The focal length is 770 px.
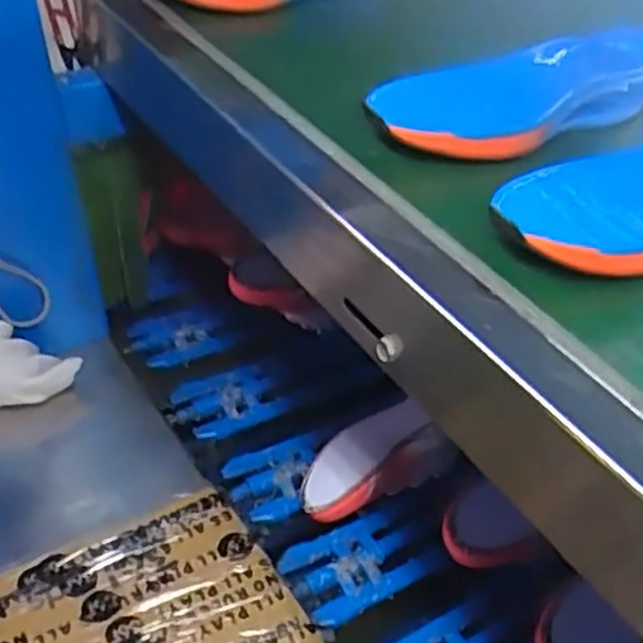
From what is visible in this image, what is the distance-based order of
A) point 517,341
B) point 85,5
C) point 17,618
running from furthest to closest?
point 85,5
point 17,618
point 517,341

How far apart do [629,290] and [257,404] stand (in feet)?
1.747

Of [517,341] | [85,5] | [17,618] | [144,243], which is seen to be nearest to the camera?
[517,341]

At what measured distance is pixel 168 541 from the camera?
0.730m

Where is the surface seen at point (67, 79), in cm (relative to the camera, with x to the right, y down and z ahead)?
(-24.4, -22.8, 80.8)

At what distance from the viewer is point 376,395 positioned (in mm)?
904

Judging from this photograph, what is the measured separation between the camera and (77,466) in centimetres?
89.9

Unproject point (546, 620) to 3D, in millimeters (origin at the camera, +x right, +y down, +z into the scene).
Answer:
(183, 244, 588)

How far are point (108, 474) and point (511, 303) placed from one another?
61.3 centimetres

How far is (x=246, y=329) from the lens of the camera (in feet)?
3.417

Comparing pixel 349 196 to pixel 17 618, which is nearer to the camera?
pixel 349 196

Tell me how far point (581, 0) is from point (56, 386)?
0.826 m

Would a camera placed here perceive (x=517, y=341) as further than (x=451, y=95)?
No

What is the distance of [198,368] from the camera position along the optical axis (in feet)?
3.246

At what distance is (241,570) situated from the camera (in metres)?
0.704

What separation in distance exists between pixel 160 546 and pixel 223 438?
19.0 cm

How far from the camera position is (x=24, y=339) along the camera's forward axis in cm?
88.2

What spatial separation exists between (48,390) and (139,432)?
107 mm

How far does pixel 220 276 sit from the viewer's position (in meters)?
1.036

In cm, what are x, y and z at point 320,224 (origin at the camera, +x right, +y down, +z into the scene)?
(0.0, -6.0, 51.7)

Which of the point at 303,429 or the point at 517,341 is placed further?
the point at 303,429

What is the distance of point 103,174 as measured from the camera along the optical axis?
2.897 ft

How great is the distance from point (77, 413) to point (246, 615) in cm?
35.1
